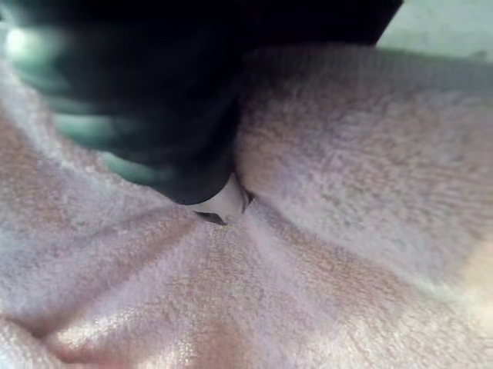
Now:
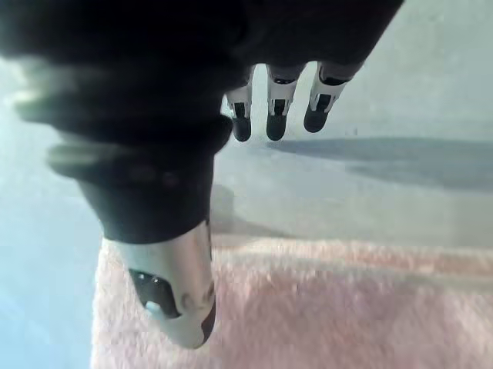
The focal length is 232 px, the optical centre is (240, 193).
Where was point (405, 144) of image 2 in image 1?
out of view
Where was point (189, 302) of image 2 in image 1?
moved
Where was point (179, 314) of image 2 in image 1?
moved
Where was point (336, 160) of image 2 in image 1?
out of view
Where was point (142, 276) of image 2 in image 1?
on the gripper
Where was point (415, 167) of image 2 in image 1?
out of view
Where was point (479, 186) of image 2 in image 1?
out of view
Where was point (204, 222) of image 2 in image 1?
on the gripper
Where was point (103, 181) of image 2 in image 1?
on the gripper
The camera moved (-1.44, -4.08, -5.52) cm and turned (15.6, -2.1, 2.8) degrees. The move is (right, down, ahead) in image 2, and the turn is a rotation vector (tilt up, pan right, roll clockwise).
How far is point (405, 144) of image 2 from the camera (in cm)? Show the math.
In image 1: out of view, so can't triangulate
Depth ≈ 14.4 cm
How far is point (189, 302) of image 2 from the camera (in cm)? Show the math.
In image 1: it moved, so can't triangulate
Depth ≈ 7.4 cm
